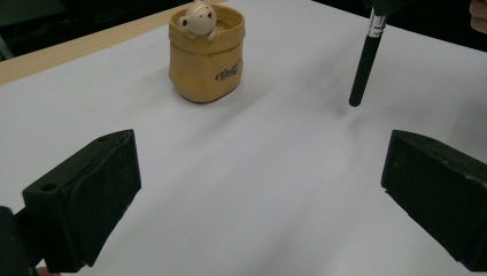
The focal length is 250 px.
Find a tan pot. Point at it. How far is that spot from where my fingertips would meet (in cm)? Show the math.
Where the fingertips would meet: at (266, 152), depth ≈ 11.2 cm
Tan pot: at (207, 62), depth ≈ 23.9 cm
Ahead = object depth − fingertip depth = 23.9 − 11.2 = 12.7 cm
Right of the fingertips ≈ -4.4 cm
Down from the fingertips ≈ -7.9 cm
Distance = √(ahead² + right² + down²) = √(12.7² + (-4.4)² + (-7.9)²) = 15.6 cm
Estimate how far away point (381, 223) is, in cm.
19.0
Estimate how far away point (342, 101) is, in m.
0.294
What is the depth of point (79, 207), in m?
0.060
